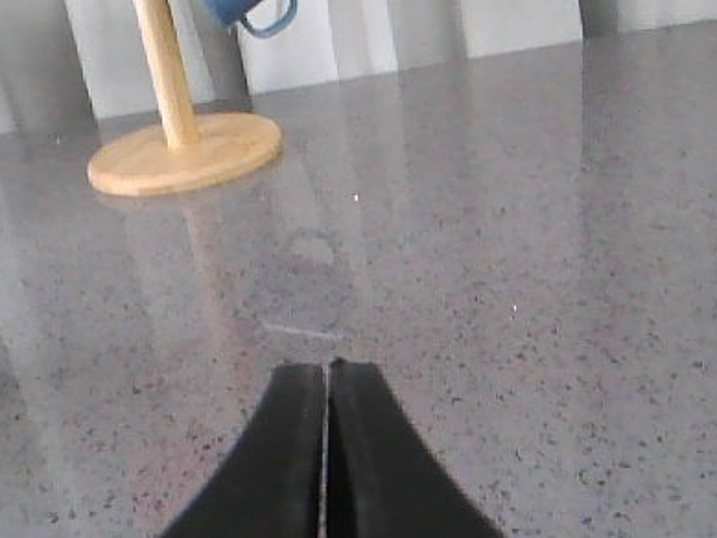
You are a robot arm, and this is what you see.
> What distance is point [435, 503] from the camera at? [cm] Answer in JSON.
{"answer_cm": 8.2}
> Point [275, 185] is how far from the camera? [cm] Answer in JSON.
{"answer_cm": 54.7}
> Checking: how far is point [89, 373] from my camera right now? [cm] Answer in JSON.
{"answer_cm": 37.2}
